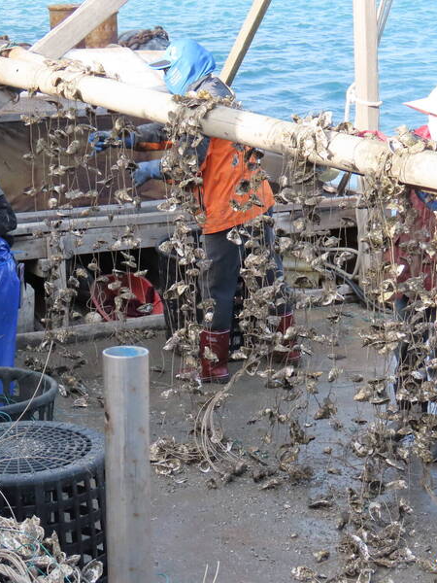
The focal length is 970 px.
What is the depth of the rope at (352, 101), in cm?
615.8
